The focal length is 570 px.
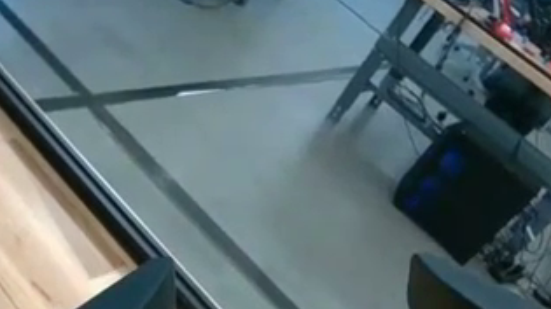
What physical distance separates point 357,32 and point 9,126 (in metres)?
4.332

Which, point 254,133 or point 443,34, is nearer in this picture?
point 254,133

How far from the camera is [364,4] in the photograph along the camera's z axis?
4.802 meters

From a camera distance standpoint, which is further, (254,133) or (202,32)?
(202,32)

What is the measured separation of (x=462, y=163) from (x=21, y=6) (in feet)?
6.863

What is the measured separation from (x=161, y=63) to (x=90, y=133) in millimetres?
795

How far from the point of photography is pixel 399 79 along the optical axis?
3.363 meters

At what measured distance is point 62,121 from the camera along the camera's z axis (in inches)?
79.91

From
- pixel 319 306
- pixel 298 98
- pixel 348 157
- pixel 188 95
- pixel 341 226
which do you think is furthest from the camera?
pixel 298 98

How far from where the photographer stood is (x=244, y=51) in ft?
11.023

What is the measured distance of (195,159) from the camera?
226.4 cm

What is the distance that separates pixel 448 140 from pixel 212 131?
110.7 centimetres

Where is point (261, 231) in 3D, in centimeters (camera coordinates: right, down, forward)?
(-5.3, 29.0, 212.9)

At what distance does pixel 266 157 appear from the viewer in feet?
8.369

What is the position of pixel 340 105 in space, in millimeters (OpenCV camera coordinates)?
(351, -264, 3161)

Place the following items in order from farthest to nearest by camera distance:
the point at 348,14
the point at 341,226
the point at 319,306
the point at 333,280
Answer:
the point at 348,14 → the point at 341,226 → the point at 333,280 → the point at 319,306

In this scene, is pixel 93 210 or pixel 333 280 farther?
pixel 333 280

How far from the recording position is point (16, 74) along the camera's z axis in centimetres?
212.0

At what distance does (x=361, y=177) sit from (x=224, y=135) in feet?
2.521

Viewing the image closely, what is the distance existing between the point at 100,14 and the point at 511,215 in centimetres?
214.7

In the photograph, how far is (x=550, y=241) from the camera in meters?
3.237

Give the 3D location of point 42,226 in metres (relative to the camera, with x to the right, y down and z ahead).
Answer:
(-0.200, 0.062, 0.478)

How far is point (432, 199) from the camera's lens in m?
2.711
